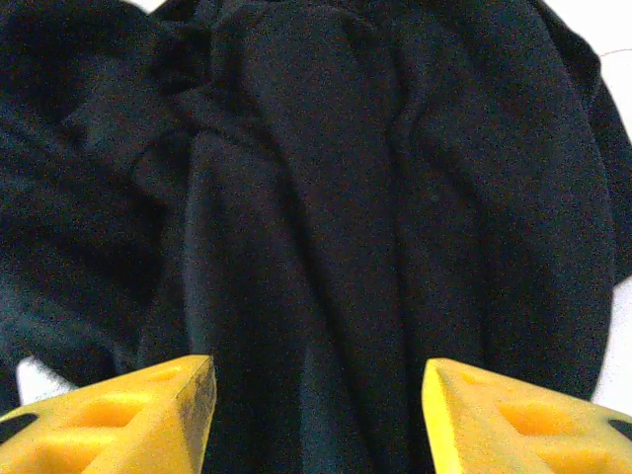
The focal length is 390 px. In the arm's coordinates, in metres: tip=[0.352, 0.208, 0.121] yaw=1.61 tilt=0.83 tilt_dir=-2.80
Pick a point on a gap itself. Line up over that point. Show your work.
Gap itself: pixel (317, 380)
Where the gripper would land: (360, 371)
Error right in the picture ≈ -0.013 m
Error up in the picture ≈ -0.002 m
Picture right, in the arm's axes = (cos(yaw), sin(yaw)) = (cos(1.61), sin(1.61)) = (-0.039, 0.999)
Picture up, in the arm's axes = (-sin(yaw), cos(yaw)) = (-0.999, -0.039)
Move = error right × picture right + error up × picture up = -0.013 × (-0.039, 0.999) + (-0.002) × (-0.999, -0.039) = (0.003, -0.013) m
Goal = tip + move = (0.352, 0.208) + (0.003, -0.013) = (0.355, 0.195) m
Distance to move = √(0.003² + (-0.013)²) = 0.013 m
Lined up already (within 0.02 m)? 0.013 < 0.02, so yes
